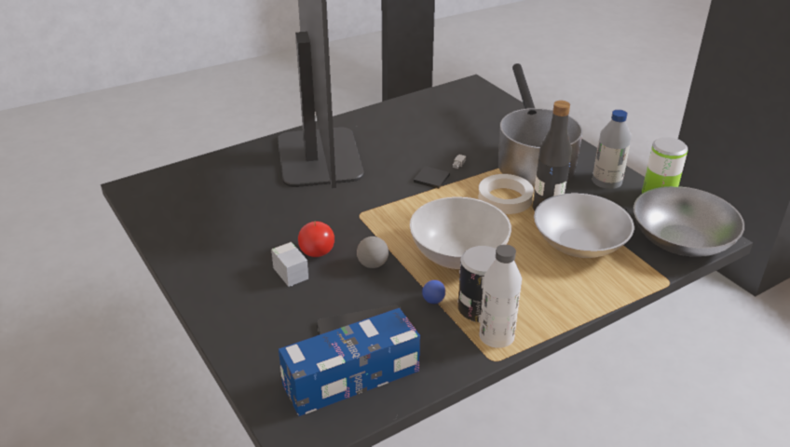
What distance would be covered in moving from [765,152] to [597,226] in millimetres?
1263

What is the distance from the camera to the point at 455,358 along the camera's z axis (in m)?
1.248

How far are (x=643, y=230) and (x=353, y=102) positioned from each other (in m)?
2.556

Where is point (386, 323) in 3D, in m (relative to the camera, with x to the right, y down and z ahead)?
(-0.013, 0.151, 1.200)

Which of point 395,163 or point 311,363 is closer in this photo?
point 311,363

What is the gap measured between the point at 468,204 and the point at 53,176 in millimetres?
2401

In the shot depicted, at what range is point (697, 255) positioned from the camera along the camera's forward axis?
1.416m

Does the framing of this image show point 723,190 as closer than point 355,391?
No

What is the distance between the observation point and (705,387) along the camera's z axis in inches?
93.59

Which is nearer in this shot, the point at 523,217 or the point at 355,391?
the point at 355,391

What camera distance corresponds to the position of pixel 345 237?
150.4 centimetres

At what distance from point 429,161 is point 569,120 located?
31.2cm

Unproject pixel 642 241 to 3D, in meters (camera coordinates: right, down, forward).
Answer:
(0.465, 0.034, 1.494)

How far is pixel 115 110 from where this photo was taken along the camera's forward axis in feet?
12.409

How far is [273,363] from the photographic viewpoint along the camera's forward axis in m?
1.240

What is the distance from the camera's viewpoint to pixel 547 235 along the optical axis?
4.864 ft

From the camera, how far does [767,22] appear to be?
7.678 feet

